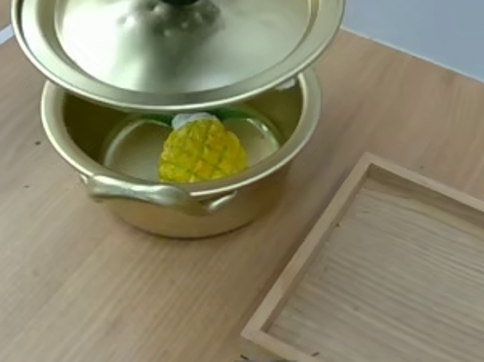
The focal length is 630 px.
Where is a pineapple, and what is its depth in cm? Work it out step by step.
Position in the image: (197, 149)
Opposite edges: (162, 148), (244, 148)
Span in pixels = 244 - 162 = 82 px
Physical span ~ 4.9 cm
Distance = focal length * physical span / span in pixels = 630 * 4.9 / 82 = 37.6 cm
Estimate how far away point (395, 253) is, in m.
0.397
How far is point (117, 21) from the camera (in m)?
0.320
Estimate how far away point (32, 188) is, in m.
0.415
